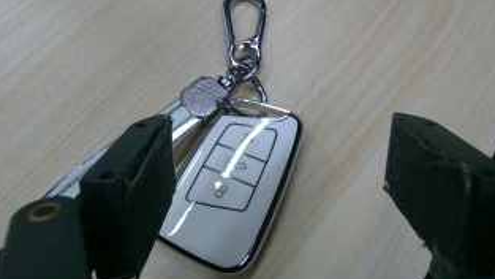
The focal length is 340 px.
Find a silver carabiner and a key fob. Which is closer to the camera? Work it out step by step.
Silver carabiner: pixel (244, 56), depth ≈ 16.4 cm
Key fob: pixel (234, 176), depth ≈ 13.2 cm
Compare the depths: 13.2 < 16.4
Closer to the camera: key fob
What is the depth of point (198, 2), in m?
0.178
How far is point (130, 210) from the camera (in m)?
0.068
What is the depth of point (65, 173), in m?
0.146
